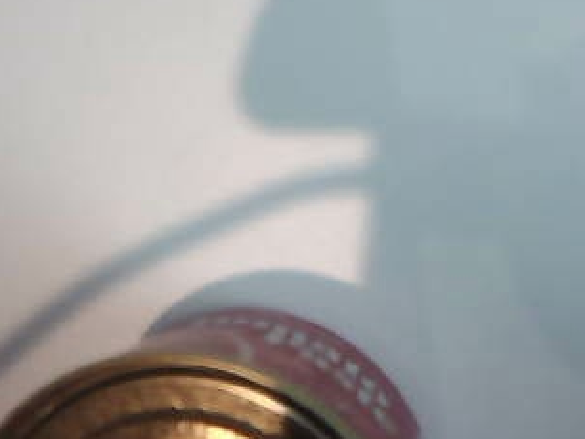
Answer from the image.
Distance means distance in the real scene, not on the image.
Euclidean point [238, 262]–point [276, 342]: 1.8 cm
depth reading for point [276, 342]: 11.5 cm
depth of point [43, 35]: 13.2 cm
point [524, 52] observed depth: 12.0 cm
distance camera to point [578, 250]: 12.1 cm
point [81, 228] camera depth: 13.3 cm
